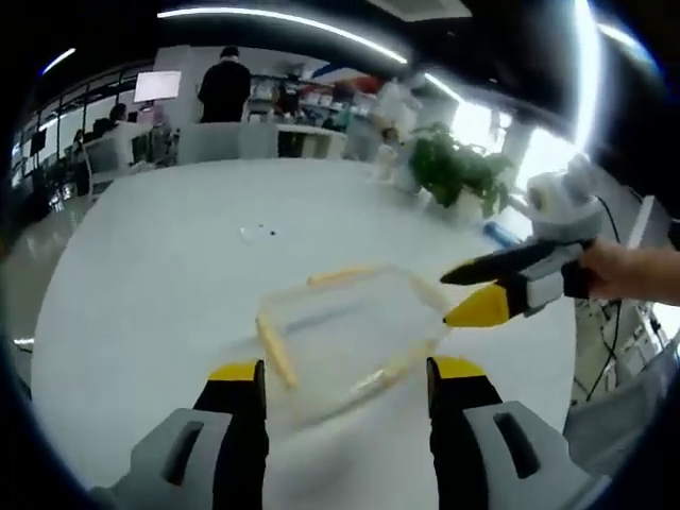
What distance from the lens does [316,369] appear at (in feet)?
0.672

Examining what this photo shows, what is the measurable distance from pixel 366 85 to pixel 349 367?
5913 millimetres

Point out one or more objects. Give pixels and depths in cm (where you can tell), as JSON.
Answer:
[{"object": "potted plant", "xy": [457, 170], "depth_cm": 57.3}, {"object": "clear container", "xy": [345, 335]}]

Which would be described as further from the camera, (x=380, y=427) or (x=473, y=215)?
(x=473, y=215)

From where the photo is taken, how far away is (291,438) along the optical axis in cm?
14.0

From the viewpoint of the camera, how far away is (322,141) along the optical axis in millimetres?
3042

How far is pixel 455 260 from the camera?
1.493 feet

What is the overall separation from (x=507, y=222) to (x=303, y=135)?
3.299 meters

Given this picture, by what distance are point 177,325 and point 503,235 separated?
34.19 inches

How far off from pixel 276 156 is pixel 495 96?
533.1 cm

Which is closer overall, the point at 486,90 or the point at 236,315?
the point at 236,315

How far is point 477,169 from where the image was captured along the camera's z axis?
0.554 metres

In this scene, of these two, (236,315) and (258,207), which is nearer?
(236,315)

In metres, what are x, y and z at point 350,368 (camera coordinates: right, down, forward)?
(0.003, 0.117, 0.214)

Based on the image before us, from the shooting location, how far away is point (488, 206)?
664 mm

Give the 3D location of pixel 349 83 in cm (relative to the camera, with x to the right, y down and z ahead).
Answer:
(4.6, -406.6, 419.8)

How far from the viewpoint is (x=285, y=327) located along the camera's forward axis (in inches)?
9.36

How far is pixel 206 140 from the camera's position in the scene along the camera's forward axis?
2.221 ft
